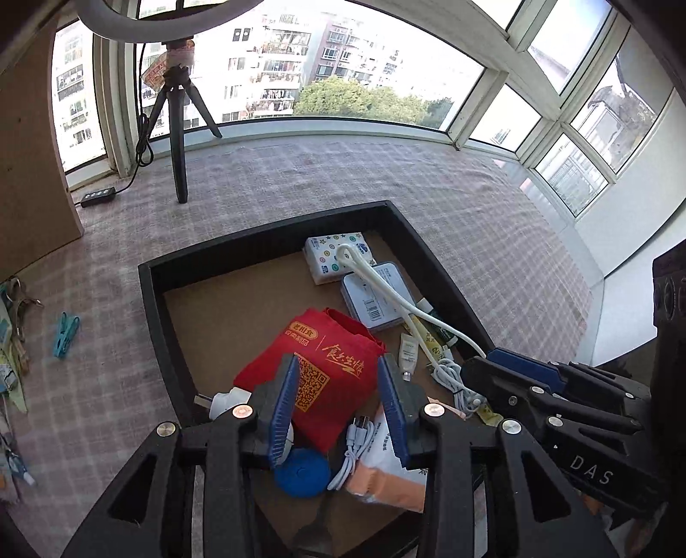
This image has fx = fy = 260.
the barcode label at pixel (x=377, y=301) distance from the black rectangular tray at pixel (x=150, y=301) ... 22.6cm
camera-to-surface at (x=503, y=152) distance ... 92.8cm
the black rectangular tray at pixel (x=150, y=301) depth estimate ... 19.0cm
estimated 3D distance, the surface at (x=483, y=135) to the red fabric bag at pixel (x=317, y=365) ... 108.9cm
